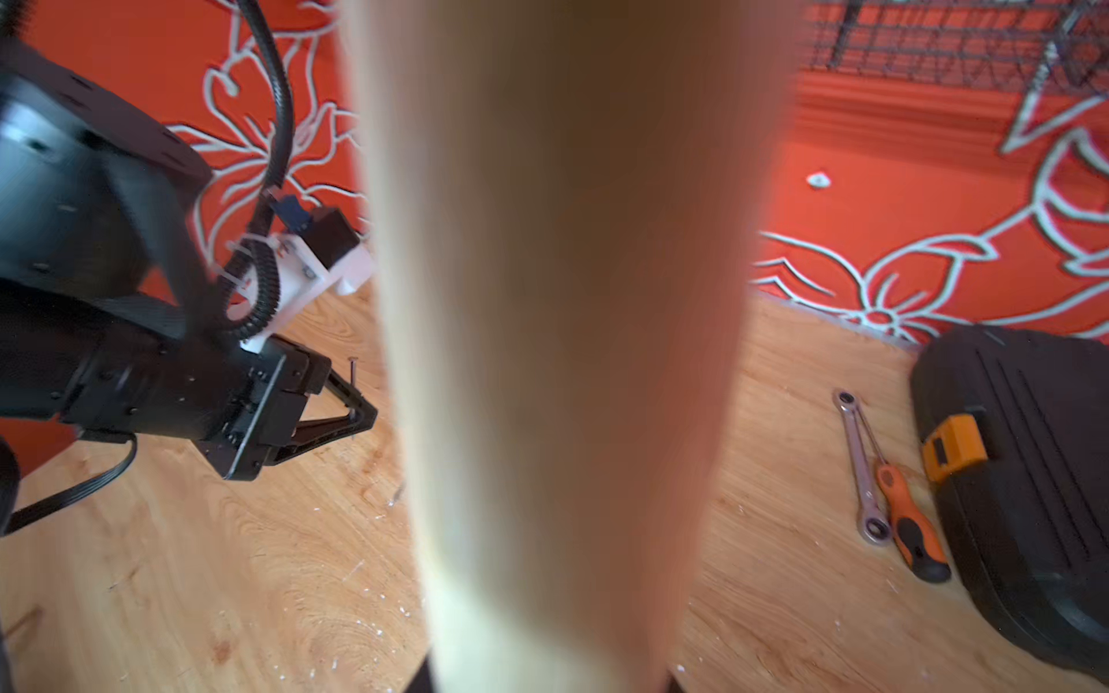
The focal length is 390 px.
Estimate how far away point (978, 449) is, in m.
0.298
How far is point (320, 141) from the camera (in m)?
0.597
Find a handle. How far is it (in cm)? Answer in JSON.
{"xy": [914, 532], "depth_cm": 30.7}
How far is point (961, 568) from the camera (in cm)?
29.6
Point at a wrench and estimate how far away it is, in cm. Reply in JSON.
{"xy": [875, 532], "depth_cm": 32.2}
